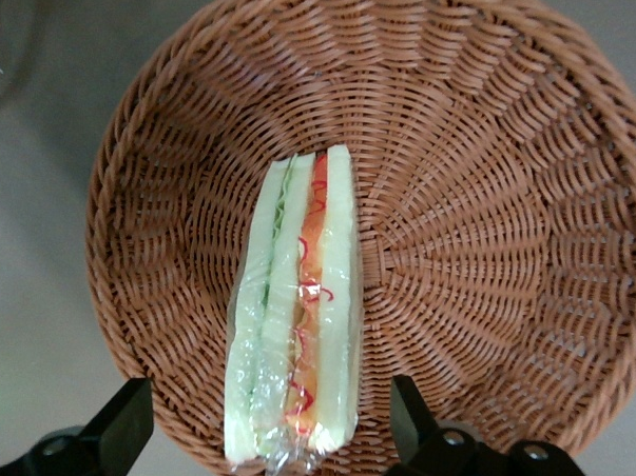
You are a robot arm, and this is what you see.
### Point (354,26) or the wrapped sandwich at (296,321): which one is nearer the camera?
wrapped sandwich at (296,321)

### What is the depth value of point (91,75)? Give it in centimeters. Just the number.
26.1

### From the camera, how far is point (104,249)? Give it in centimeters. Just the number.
22.3

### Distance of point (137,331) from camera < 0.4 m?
yes

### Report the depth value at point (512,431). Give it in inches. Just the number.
8.8

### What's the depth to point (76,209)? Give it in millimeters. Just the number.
280

